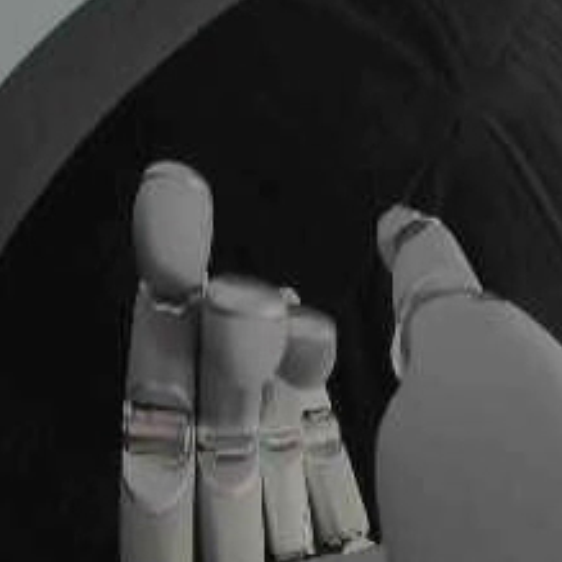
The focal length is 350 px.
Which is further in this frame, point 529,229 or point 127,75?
point 529,229

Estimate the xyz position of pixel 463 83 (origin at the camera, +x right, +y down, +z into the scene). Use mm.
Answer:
(446, -435, 774)

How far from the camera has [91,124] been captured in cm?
27.4

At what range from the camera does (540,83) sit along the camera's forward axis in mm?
926

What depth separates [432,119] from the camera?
71.1 centimetres

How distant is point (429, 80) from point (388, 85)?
140 millimetres

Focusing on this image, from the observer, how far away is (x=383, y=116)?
0.661 meters

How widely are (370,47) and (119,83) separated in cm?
59.2

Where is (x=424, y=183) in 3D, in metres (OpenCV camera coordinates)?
(0.288, -0.169, 0.665)

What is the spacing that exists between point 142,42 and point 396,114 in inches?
21.89

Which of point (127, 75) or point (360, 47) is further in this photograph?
point (360, 47)

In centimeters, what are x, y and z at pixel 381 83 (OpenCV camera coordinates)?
(19.4, -34.2, 67.7)

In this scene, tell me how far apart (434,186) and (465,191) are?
9.9cm

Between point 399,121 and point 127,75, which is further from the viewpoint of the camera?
point 399,121

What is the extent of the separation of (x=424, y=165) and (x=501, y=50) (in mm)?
600

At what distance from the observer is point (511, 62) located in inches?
34.78

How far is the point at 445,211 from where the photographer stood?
26.24 inches

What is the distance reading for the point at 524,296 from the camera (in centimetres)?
70.0

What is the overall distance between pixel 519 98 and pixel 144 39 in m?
1.067

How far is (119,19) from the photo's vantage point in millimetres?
218

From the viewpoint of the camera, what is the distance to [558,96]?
95.9 cm
